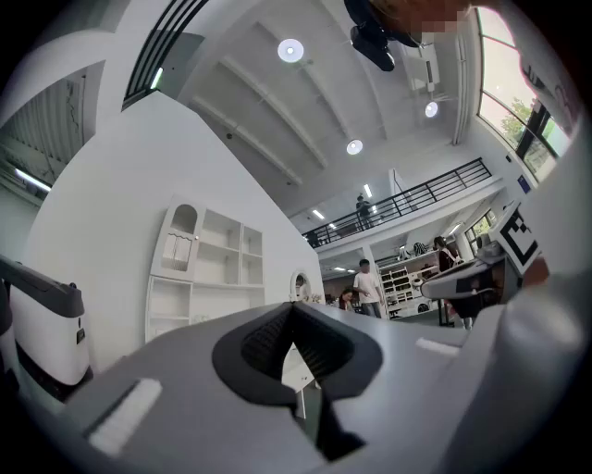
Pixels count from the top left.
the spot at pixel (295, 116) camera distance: 4.0 metres
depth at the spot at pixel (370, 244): 4.2 metres
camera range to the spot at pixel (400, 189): 5.0 metres
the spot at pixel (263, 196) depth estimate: 2.3 metres
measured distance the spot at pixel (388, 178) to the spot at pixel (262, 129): 5.7 metres
